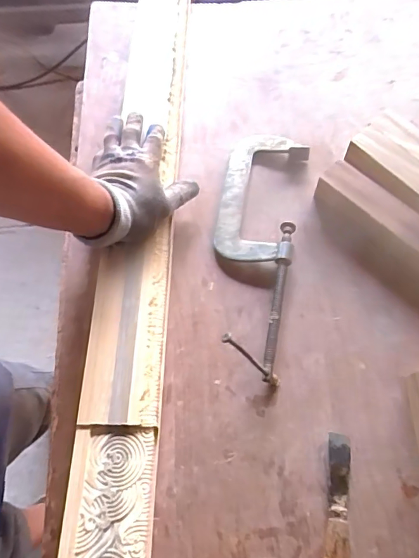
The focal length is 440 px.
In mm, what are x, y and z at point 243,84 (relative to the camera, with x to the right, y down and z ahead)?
(55, -320, 720)

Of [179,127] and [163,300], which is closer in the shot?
[163,300]

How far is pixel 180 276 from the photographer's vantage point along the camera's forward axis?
54.5 cm

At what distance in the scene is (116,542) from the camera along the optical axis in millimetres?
408

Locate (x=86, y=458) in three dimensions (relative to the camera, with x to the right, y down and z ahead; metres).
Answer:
(-0.121, 0.177, 0.436)

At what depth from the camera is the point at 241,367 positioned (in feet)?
1.659

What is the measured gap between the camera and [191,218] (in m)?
0.591

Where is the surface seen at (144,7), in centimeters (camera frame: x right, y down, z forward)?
(-10.6, -44.7, 73.0)

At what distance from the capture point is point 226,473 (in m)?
0.460

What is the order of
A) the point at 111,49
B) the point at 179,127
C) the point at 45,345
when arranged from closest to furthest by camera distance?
the point at 179,127 → the point at 111,49 → the point at 45,345

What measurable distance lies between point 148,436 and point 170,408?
4.4cm

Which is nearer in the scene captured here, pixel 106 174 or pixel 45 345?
pixel 106 174

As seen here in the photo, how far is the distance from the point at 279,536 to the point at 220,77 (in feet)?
2.183

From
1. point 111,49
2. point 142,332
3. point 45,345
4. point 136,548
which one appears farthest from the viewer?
point 45,345

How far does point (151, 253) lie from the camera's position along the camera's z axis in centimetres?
52.6

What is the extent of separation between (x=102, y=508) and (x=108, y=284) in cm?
23.0

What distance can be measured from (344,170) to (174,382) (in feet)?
1.126

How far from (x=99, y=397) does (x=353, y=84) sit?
23.02 inches

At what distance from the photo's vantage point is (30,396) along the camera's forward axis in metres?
0.717

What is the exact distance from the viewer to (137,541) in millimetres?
413

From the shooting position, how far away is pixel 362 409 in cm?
48.1

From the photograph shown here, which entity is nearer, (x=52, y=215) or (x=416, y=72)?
(x=52, y=215)

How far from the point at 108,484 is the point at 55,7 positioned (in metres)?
1.824
